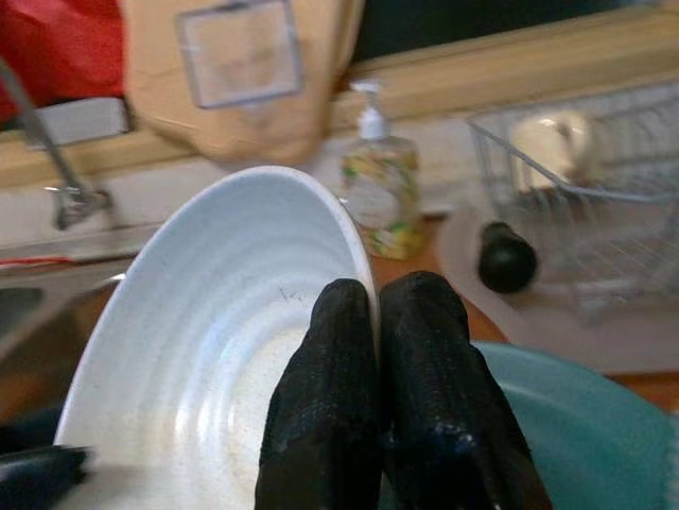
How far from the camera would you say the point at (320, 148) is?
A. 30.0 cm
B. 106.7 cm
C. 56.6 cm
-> C.
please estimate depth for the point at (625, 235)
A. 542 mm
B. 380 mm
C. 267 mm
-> B.
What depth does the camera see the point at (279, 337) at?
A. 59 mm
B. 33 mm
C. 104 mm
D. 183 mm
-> D.
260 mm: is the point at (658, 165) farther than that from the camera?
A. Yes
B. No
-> A.
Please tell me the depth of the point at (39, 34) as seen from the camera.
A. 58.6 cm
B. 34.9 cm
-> A.
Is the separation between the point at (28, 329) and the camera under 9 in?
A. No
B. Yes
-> A.
